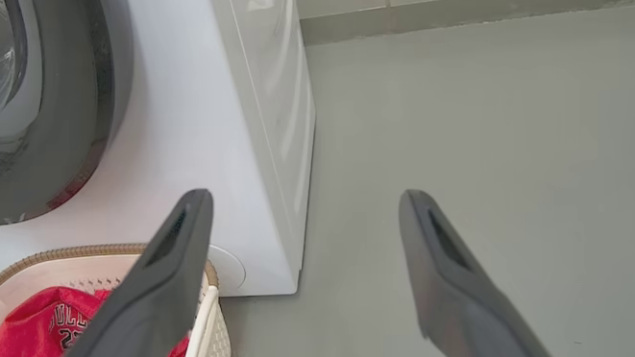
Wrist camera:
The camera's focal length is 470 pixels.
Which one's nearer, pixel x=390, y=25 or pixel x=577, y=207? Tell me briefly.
Closer: pixel x=577, y=207
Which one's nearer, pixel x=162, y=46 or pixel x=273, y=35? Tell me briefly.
Closer: pixel x=162, y=46
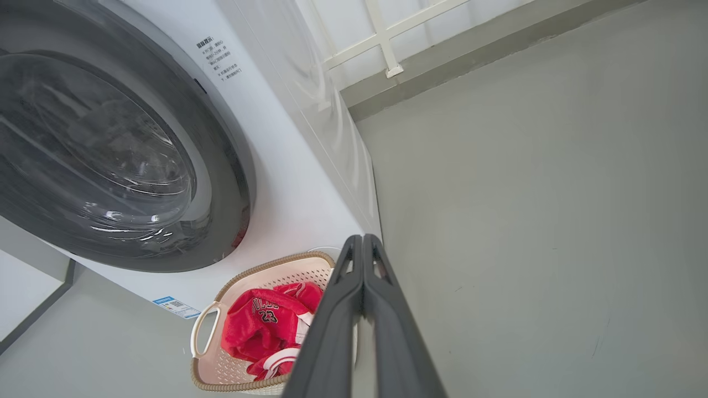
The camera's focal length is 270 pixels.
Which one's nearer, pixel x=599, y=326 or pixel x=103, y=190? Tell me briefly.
Closer: pixel x=599, y=326
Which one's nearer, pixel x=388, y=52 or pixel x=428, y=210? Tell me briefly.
Closer: pixel x=428, y=210
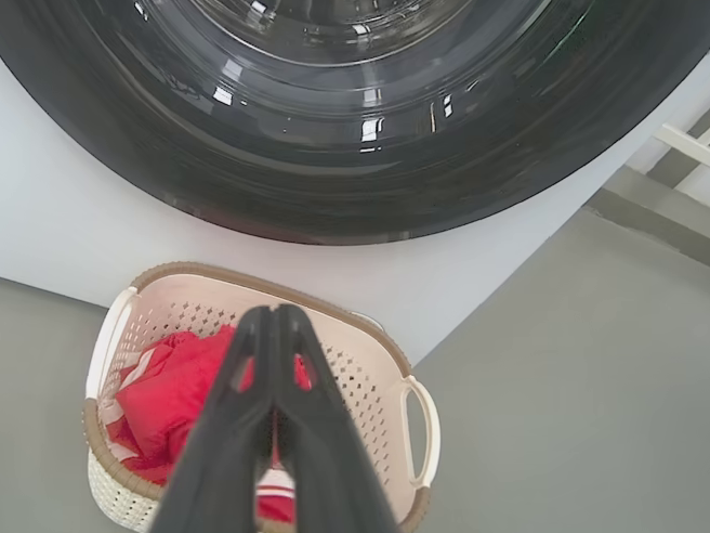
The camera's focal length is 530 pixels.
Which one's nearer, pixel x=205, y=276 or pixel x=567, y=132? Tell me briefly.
Closer: pixel x=567, y=132
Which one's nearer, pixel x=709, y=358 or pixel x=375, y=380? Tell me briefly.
Closer: pixel x=375, y=380
